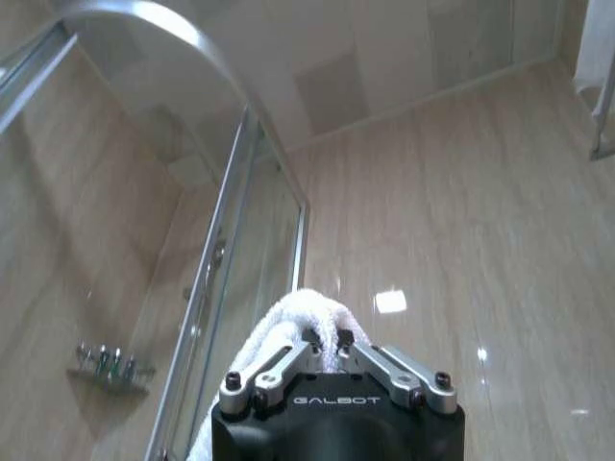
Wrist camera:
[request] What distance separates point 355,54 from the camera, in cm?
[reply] Approx. 137.7 centimetres.
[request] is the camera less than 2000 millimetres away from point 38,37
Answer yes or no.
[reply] Yes.
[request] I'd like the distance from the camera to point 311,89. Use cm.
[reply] Approx. 149.1 centimetres.
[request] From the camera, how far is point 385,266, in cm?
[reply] Approx. 115.0 centimetres.
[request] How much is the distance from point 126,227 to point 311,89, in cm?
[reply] Approx. 103.8 centimetres.
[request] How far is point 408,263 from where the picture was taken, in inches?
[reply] Approx. 44.1 inches.
